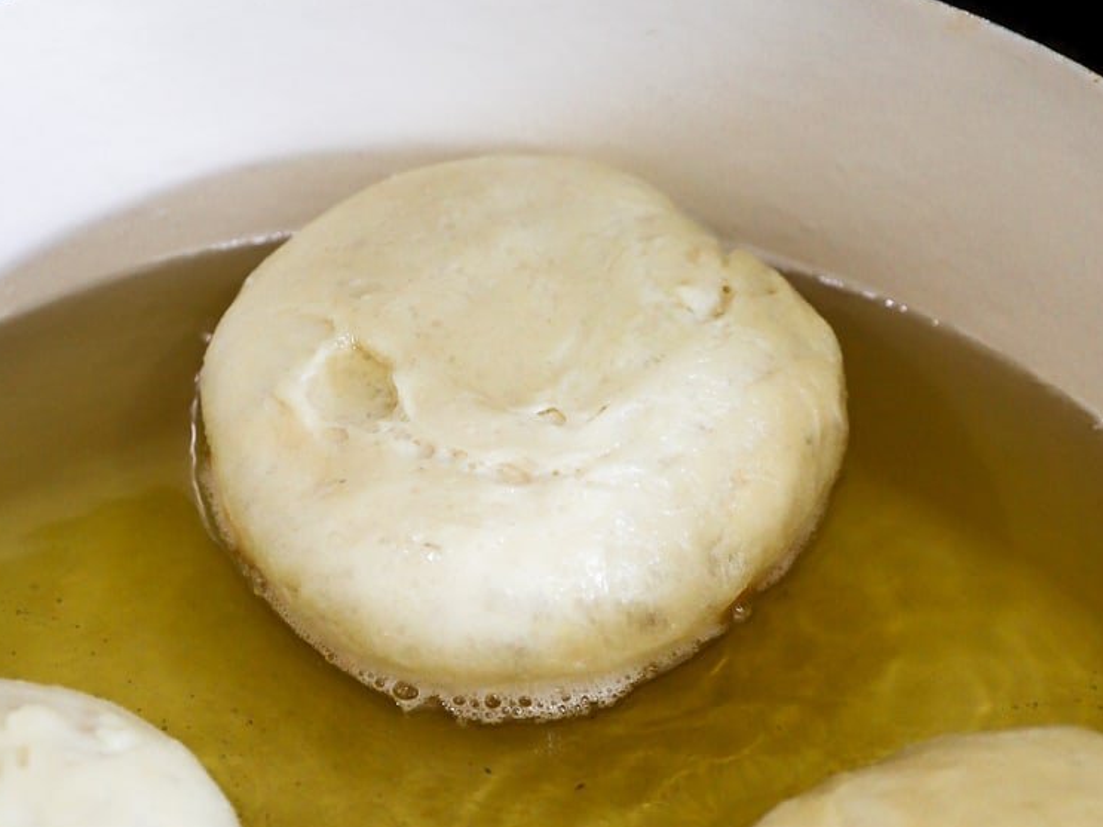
depth at the puffed dough disc at (518, 432) (centimetres) = 47.4
viewer distance to the point at (1028, 123) (centimetres) = 48.9
distance from camera to the point at (27, 170) (centimetres) = 52.4
farther target (the point at (1036, 784), the point at (447, 210)) = point at (447, 210)
